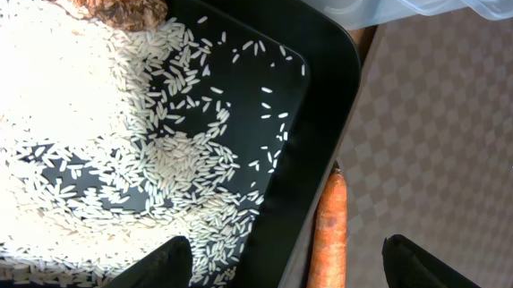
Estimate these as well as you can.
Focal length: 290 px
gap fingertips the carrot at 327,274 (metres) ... 0.11
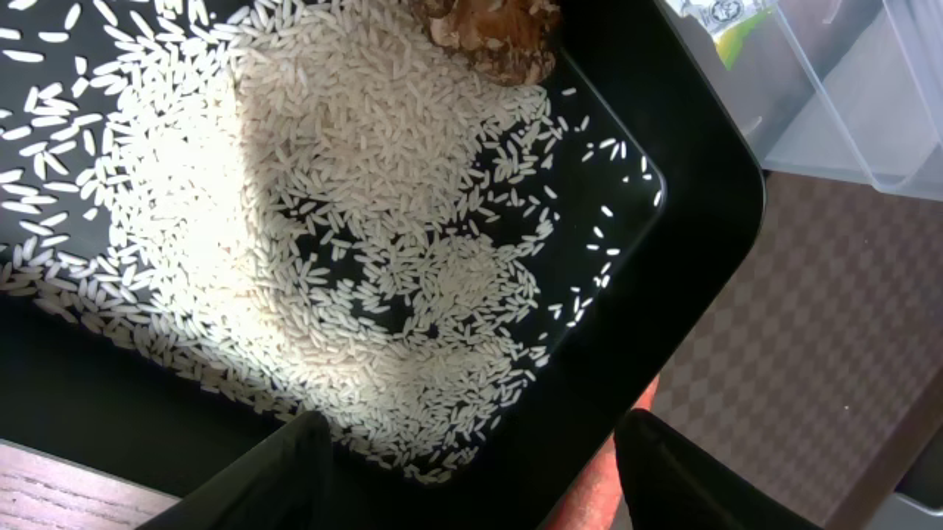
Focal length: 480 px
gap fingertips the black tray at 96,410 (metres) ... 0.10
